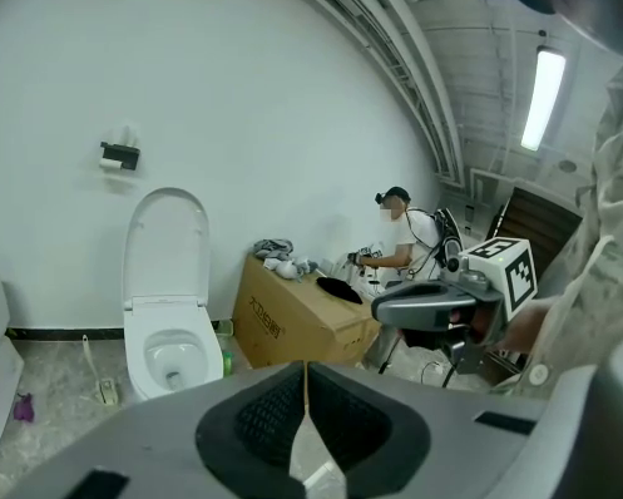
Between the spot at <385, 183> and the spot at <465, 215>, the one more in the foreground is the spot at <385, 183>.
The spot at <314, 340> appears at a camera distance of 2.6 feet.
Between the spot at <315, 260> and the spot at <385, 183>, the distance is 4.3 feet.
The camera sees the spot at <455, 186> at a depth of 11.4 feet.
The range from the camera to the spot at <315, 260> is 5.9 feet.
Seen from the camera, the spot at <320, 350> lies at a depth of 2.5 feet.
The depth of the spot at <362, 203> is 6.6 feet.
